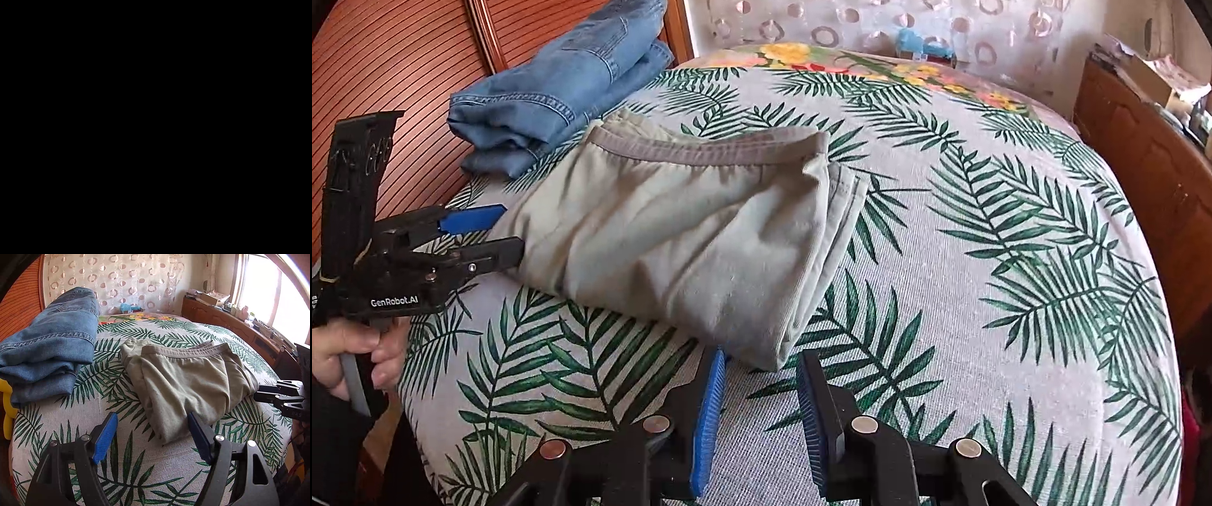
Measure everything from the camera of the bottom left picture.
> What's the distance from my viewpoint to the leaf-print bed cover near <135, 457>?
10.0 cm
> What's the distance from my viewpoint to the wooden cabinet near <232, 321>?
112.1 cm
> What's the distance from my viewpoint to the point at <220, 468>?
4.5 cm
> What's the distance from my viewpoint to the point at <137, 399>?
14.6 cm
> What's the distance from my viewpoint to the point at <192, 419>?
9.9 cm
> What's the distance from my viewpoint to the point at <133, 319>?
108.1 cm
